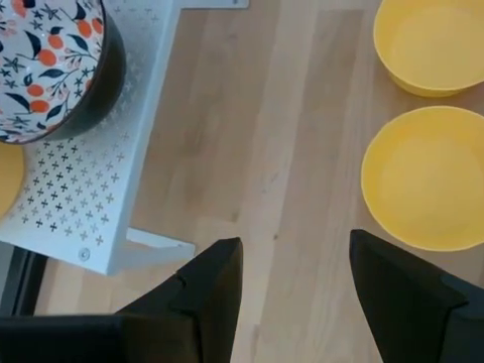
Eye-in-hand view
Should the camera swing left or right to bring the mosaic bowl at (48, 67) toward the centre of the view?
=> left
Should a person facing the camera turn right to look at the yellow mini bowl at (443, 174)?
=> no
